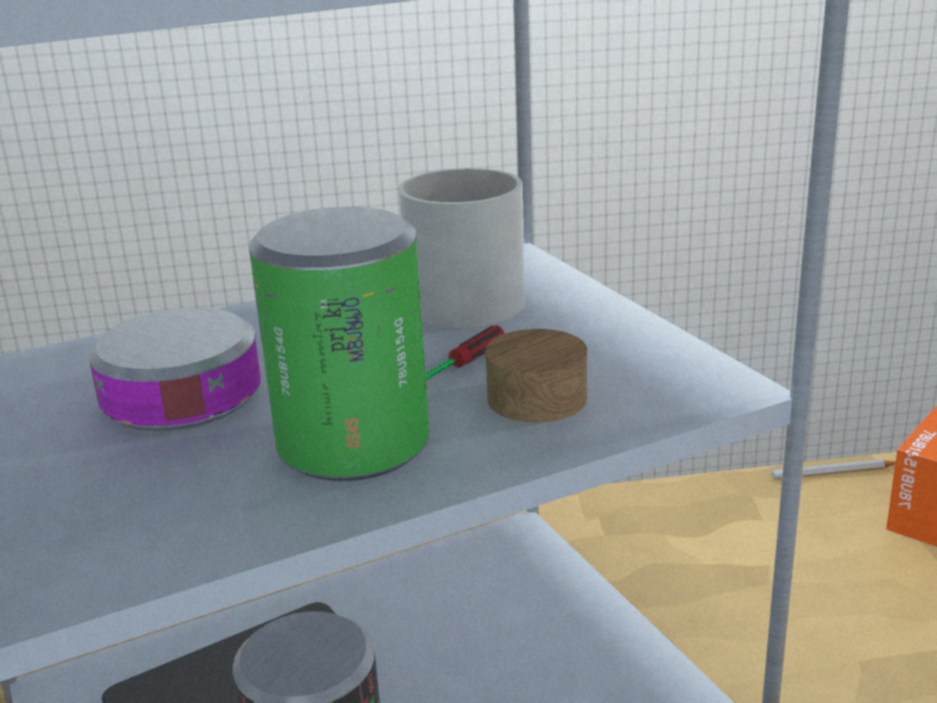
1. Between the mug at (467, 244) and the cylinder at (536, 374), which is further from where the shot was taken?
the mug
2. Could you tell me how far apart the cylinder at (536, 374) and the screwdriver at (468, 350) really are? No need to be exact.
about 0.08 metres
3. Quick check: how far is the mug at (467, 244) from the can at (342, 340)? No need to be exact.
about 0.18 metres
4. Is the can at (342, 340) or the spot at (517, 282) the nearer one?
the can at (342, 340)
5. nearer the camera? the screwdriver at (468, 350) or the spot at (32, 603)
the spot at (32, 603)
6. Depth-wise, which is further back, the spot at (129, 655) or the spot at (478, 454)?
the spot at (129, 655)
7. Depth ordering question: the spot at (248, 665) in front of the spot at (632, 181) relative to the camera? (yes/no)
yes
8. depth of the spot at (428, 625)
No need to be exact.
about 0.76 metres
